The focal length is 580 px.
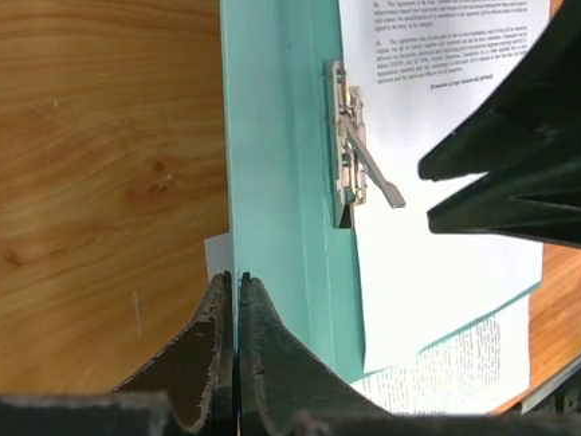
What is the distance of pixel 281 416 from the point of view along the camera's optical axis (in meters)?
0.07

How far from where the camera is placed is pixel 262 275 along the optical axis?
0.31 m

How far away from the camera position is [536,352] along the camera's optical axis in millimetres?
521

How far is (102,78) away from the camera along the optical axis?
250 mm

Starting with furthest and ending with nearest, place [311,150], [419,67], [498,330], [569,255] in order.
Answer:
1. [569,255]
2. [498,330]
3. [419,67]
4. [311,150]

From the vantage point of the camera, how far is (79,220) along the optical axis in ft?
0.83

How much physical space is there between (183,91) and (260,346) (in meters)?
0.20

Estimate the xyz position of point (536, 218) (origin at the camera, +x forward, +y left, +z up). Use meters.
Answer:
(0.253, -0.103, 0.000)

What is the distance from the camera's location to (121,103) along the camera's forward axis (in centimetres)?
25.8

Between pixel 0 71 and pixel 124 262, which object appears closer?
pixel 0 71

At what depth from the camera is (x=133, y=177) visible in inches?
10.48

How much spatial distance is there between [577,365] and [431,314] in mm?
243

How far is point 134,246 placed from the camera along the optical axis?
0.892ft

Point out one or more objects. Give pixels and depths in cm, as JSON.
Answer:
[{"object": "metal fastener", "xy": [352, 146], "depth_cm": 33.3}]

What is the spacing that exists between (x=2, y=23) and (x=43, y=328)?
0.13 m

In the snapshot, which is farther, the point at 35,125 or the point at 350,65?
the point at 350,65

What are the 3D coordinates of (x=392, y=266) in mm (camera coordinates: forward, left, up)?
(383, -65, -31)

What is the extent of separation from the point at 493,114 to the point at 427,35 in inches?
4.92
